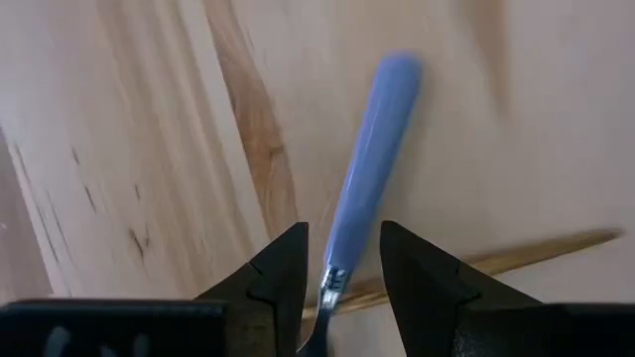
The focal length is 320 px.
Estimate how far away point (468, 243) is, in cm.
12.5
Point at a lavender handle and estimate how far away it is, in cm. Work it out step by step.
Pixel: (398, 74)
Opposite edges: (340, 268), (405, 53)
Size in pixels = sqrt((405 - 340)**2 + (268 - 53)**2) = 225 px
Real size ~ 8.4 cm
Depth = focal length * real size / size in pixels = 320 * 8.4 / 225 = 11.9 cm
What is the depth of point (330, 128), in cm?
12.2
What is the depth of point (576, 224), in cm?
12.6
